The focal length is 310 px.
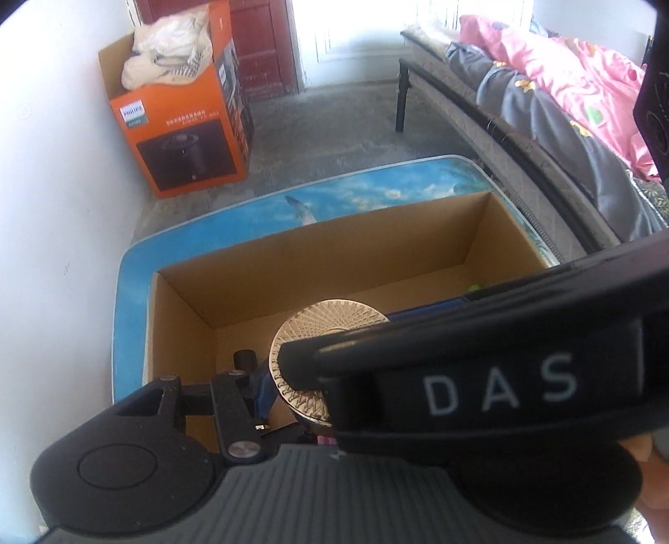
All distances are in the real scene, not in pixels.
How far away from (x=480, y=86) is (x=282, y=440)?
80.5 centimetres

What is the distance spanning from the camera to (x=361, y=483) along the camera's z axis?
0.166ft

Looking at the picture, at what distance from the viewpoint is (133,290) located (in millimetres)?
357

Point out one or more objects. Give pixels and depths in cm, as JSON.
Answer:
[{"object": "orange carton", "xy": [184, 125], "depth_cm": 92.1}, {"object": "box", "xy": [335, 259], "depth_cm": 28.3}]

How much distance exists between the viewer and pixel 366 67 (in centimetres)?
155.6

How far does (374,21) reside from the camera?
1.30 metres

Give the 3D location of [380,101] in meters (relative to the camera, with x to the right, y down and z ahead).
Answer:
(0.243, -1.030, 1.507)

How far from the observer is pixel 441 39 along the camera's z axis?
0.71m

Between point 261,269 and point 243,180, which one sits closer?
point 261,269

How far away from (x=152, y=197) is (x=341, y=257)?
4.253 ft

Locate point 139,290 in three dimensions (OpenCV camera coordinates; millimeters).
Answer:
(-264, 6, 357)

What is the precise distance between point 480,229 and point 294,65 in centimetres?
173.9

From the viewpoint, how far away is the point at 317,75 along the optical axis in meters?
1.56

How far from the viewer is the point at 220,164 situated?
3.650 feet

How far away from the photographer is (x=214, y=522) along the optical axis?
38 mm

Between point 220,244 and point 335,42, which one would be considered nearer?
point 220,244

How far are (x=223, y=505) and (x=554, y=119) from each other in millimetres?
725

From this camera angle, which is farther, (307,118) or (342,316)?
(307,118)
